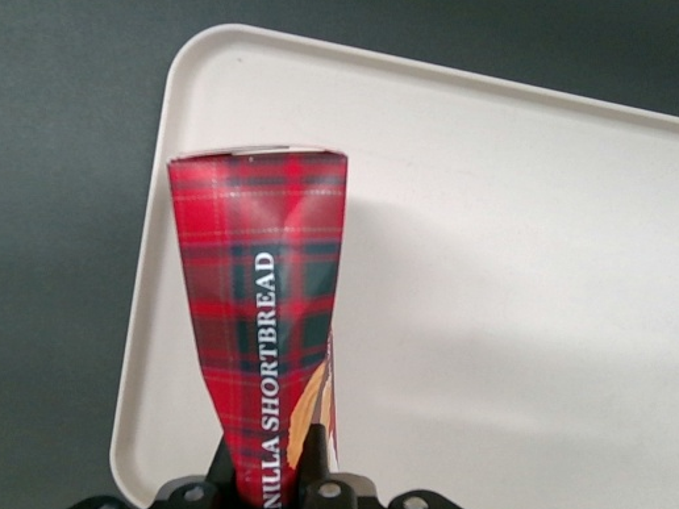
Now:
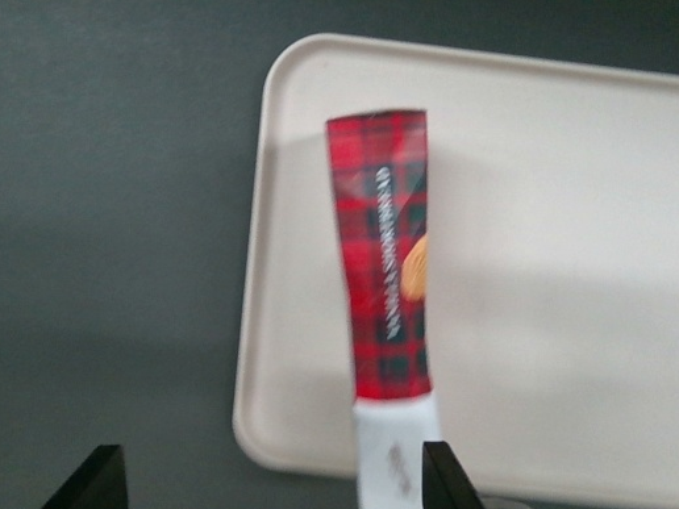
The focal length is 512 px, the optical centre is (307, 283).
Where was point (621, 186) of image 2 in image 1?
[554, 211]
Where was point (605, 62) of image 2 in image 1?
[538, 80]
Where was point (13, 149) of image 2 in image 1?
out of view
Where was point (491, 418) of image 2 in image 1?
[411, 462]
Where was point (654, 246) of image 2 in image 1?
[588, 279]
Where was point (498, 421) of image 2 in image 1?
[418, 465]
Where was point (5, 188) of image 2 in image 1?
out of view
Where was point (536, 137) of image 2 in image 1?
[465, 152]
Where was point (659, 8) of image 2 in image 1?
[591, 31]
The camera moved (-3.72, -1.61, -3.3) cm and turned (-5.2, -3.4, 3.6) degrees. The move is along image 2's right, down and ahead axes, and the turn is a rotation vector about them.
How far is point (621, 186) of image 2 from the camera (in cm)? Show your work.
Same point in image 1: (554, 211)
Lens distortion: small
Without the rotation = (554, 211) rotated by (5.2, 3.4, -3.6) degrees = (591, 143)
Shift in y = 143 - 186 = -43 px
Pixels from centre = 143 - 283 = -140 px
Depth = (focal length · move down - pixels from centre · move ahead) / shift = (512 · (-1.61) - (-140) · (-3.3)) / (-43) = (-824.32 - 462) / (-43) = -1286.32 / (-43) = 29.9 cm
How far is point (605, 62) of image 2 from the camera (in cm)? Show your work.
Same point in image 1: (538, 80)
Lens distortion: small
Without the rotation = (538, 80) rotated by (5.2, 3.4, -3.6) degrees = (571, 1)
Shift in y = 1 - 62 = -61 px
Pixels from centre = 1 - 283 = -282 px
Depth = (focal length · move down - pixels from centre · move ahead) / shift = (512 · (-1.61) - (-282) · (-3.3)) / (-61) = (-824.32 - 930.6) / (-61) = -1754.92 / (-61) = 28.8 cm
